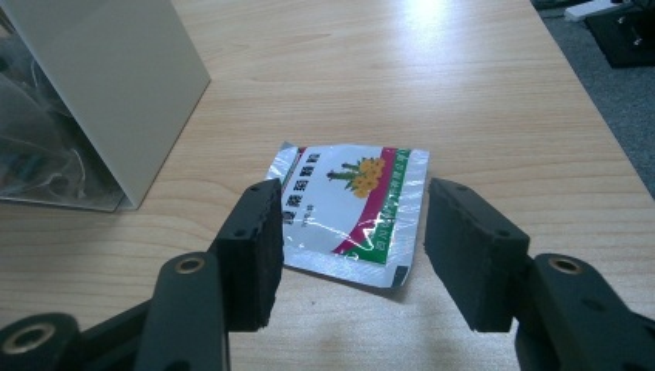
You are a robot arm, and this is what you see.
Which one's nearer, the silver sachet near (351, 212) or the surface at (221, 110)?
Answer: the silver sachet near (351, 212)
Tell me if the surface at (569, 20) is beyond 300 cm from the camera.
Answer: no
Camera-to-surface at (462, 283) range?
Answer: approximately 8.1 cm
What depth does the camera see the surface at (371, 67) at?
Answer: approximately 23.7 cm
